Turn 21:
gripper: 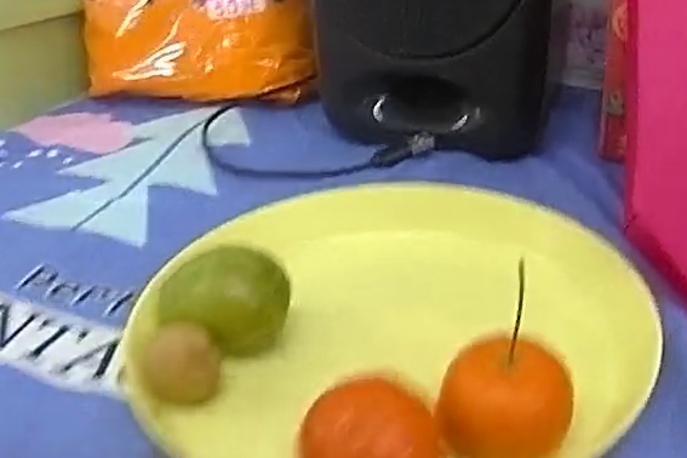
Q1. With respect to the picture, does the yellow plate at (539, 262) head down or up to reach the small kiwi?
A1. Down

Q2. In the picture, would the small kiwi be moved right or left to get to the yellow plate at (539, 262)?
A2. Right

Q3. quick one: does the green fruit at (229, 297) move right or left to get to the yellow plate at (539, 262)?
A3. Right

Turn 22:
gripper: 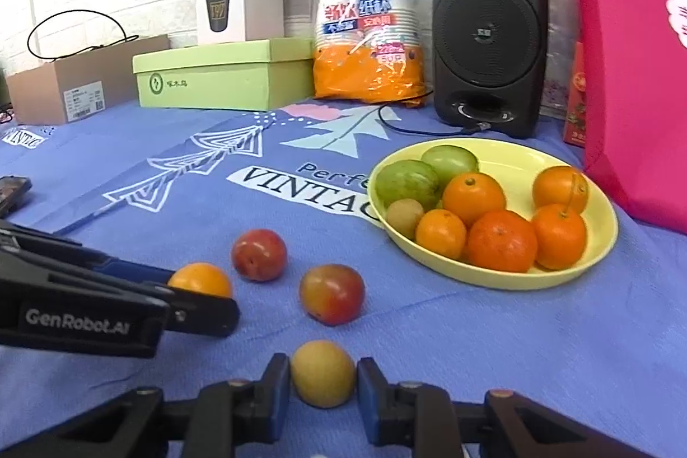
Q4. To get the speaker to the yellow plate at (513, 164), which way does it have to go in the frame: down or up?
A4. Down

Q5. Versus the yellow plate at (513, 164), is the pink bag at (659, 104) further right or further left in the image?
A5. Right

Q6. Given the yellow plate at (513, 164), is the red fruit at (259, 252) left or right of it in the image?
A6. Left

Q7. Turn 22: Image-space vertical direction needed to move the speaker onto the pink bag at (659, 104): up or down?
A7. Down

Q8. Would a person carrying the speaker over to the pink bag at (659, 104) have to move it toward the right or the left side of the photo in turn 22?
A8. Right

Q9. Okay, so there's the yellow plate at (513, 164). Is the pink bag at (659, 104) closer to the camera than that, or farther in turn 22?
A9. Closer

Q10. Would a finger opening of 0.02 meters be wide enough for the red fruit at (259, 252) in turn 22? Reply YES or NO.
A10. NO

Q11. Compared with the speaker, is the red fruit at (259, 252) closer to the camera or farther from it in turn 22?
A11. Closer

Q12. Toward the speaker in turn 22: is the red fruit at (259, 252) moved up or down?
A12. Up

